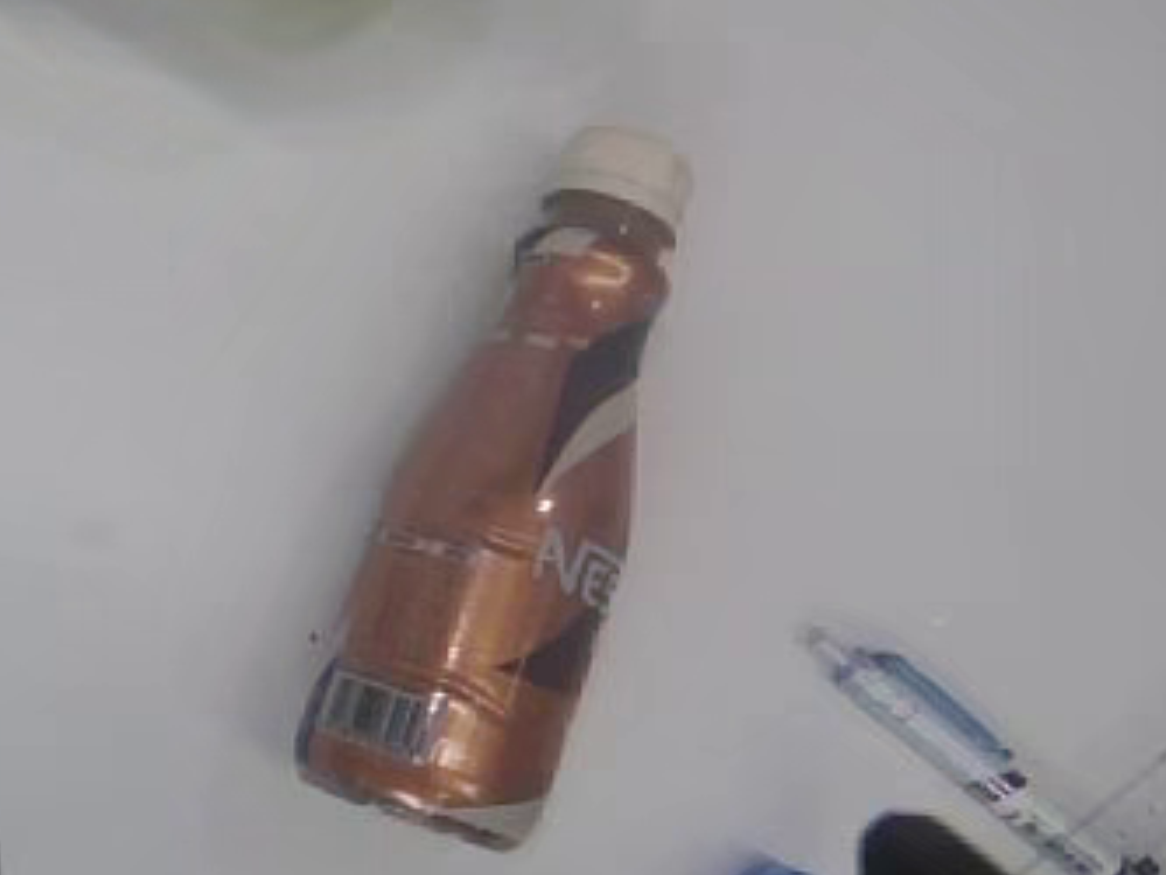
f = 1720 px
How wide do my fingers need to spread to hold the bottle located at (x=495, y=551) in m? That'd be about 0.052 meters.
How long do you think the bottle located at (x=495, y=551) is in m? I'd put the bottle located at (x=495, y=551) at 0.161 meters.
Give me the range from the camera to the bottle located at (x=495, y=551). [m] Approximately 0.365 meters.
